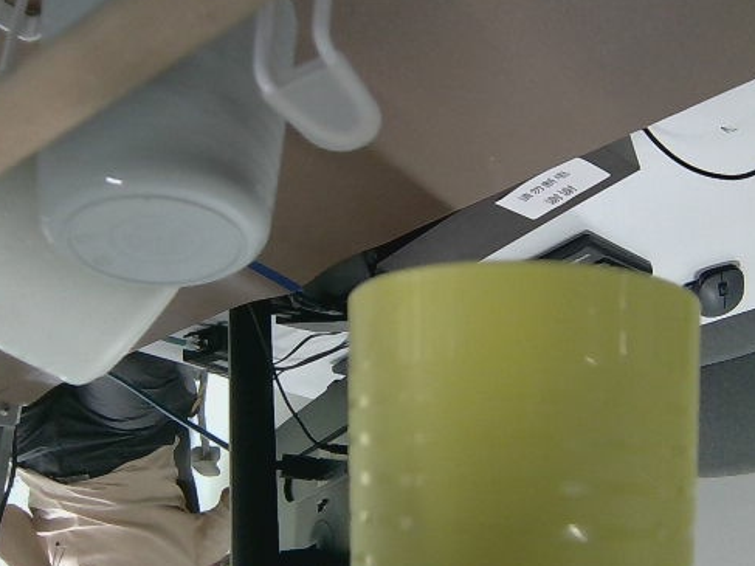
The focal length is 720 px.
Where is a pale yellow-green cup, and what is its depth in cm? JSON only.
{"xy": [524, 394], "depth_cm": 11.3}
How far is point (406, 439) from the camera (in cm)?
11.9
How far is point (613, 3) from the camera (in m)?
0.355
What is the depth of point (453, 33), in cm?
35.9
